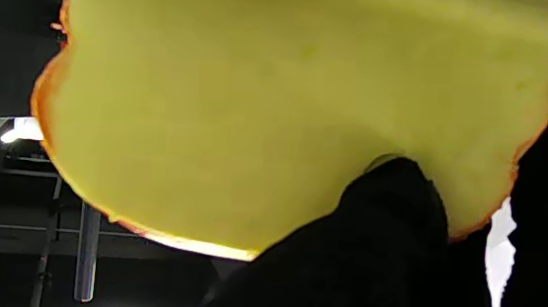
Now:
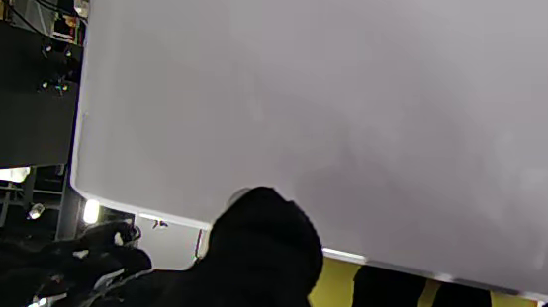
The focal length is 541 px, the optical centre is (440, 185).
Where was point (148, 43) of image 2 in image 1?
out of view
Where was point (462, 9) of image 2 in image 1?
out of view
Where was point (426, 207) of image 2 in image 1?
out of view
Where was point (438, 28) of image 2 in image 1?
out of view
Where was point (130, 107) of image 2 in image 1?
out of view
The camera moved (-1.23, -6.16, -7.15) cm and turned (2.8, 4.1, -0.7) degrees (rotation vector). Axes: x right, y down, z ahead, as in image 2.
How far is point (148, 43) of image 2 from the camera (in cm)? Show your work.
Same point in image 1: out of view, so can't triangulate
Estimated depth ≈ 13.4 cm
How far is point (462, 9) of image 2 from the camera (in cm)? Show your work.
Same point in image 1: out of view, so can't triangulate
Estimated depth ≈ 13.2 cm
